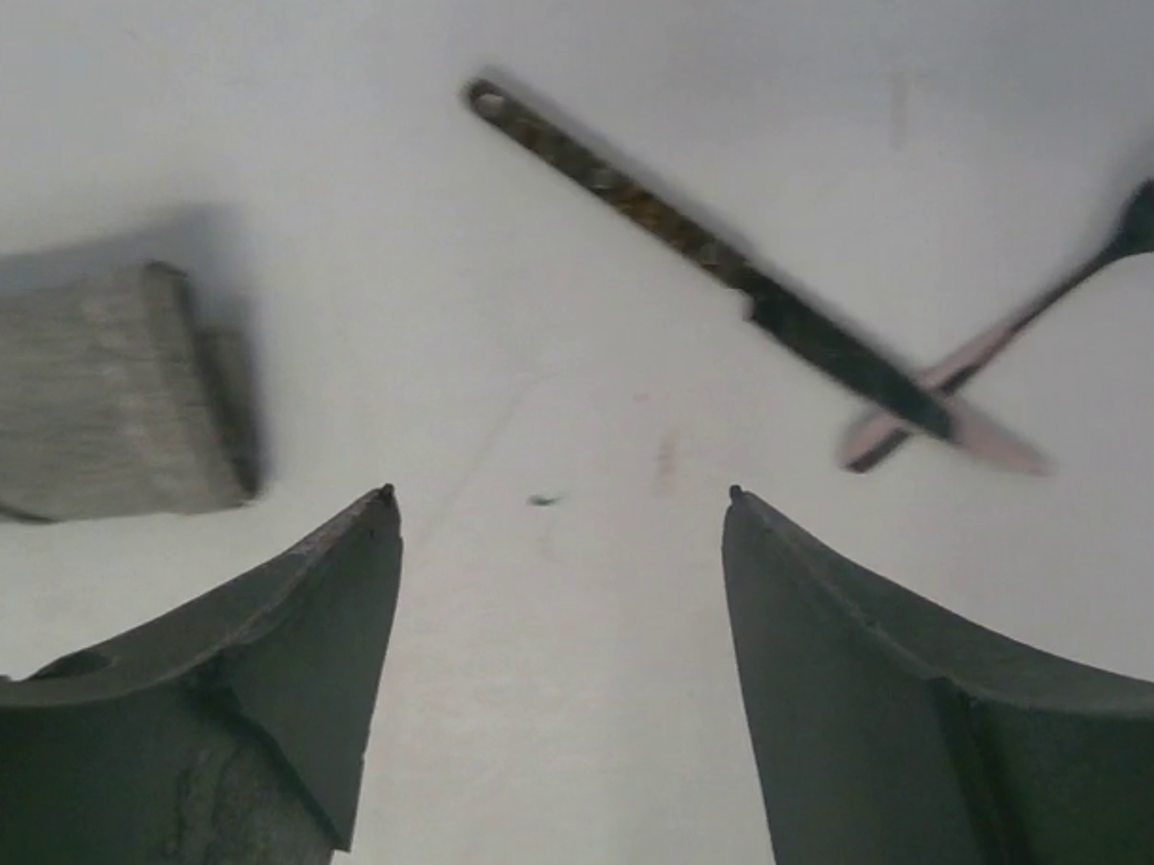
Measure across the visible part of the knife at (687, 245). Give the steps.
Real size ≈ 22.8 cm
Edges: (464, 92), (1017, 471)
Size in the image = sqrt((1017 - 464)^2 + (471 - 92)^2) = 670 px
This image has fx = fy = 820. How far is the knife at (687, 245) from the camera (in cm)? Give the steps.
Distance = focal length * real size / size in the image = 820 * 22.8 / 670 = 27.9 cm
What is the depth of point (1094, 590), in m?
0.27
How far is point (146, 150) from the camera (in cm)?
30.7
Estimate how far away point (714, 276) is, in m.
0.28
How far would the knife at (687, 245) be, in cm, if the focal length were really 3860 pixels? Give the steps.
Distance = focal length * real size / size in the image = 3860 * 22.8 / 670 = 131.4 cm
